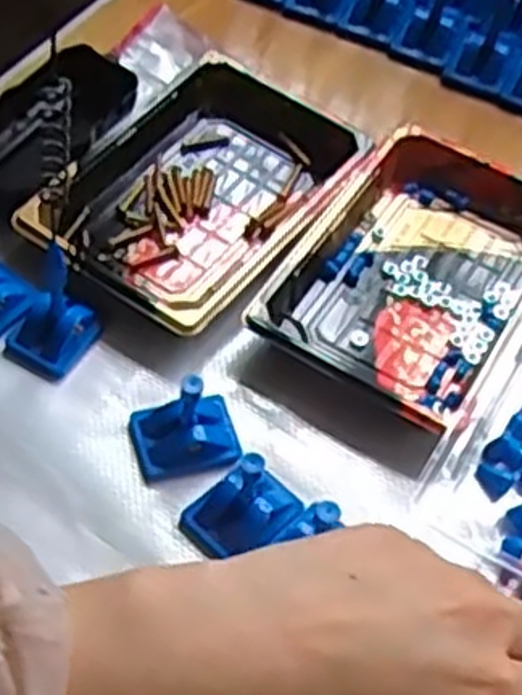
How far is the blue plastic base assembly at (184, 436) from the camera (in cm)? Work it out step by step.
Endpoints: (132, 449), (230, 417)
Real size ~ 4.4 cm
Size in pixels = sqrt((230 - 132)**2 + (449 - 417)**2) = 103 px
Focal length ~ 990 px
Depth = focal length * real size / size in pixels = 990 * 4.4 / 103 = 42.3 cm
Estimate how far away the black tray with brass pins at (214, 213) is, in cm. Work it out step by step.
Endpoints: (285, 91), (109, 296)
Real size ~ 13.7 cm
Size in pixels = sqrt((285 - 109)**2 + (296 - 91)**2) = 270 px
Depth = focal length * real size / size in pixels = 990 * 13.7 / 270 = 50.2 cm
